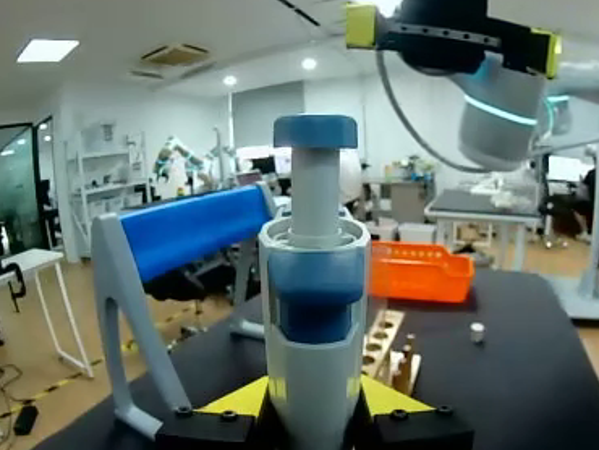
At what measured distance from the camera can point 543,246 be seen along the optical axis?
3.56 meters

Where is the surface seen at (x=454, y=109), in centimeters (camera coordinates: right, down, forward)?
(239.3, -185.5, 480.0)

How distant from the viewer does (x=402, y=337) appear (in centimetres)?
55.5

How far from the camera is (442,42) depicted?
20.0cm

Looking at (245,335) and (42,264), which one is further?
(42,264)

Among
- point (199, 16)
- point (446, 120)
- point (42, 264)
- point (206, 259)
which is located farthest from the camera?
point (446, 120)

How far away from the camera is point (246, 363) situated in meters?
0.51

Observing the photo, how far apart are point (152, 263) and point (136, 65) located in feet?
15.54

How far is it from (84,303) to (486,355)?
329.9cm

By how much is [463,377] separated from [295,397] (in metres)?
0.44

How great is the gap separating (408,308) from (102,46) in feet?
13.29

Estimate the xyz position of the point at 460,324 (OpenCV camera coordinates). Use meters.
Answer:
(0.300, 0.182, 0.572)

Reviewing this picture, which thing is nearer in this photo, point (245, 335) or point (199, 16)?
point (245, 335)

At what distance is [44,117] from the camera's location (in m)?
4.06

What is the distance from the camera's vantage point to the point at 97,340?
6.791 ft

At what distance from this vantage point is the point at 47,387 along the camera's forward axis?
1439 millimetres

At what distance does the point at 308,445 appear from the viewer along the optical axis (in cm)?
8.9
